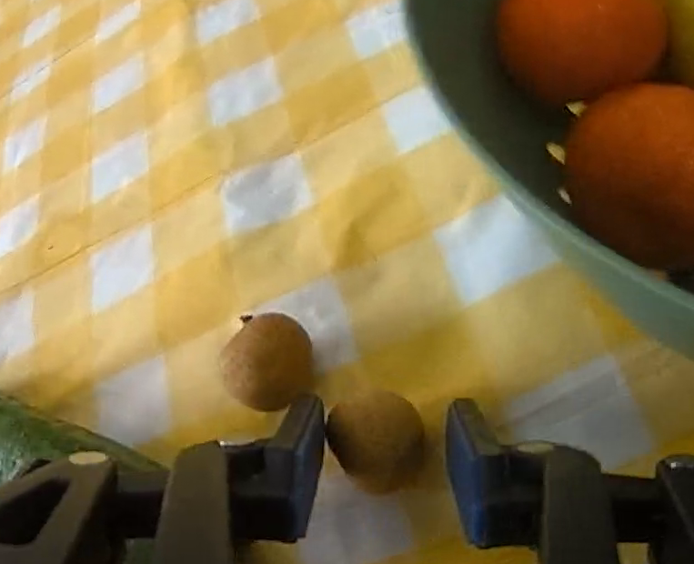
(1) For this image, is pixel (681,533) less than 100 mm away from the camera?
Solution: yes
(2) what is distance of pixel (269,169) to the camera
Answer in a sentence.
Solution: The camera sees pixel (269,169) at a depth of 231 mm.
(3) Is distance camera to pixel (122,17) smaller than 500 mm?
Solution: yes
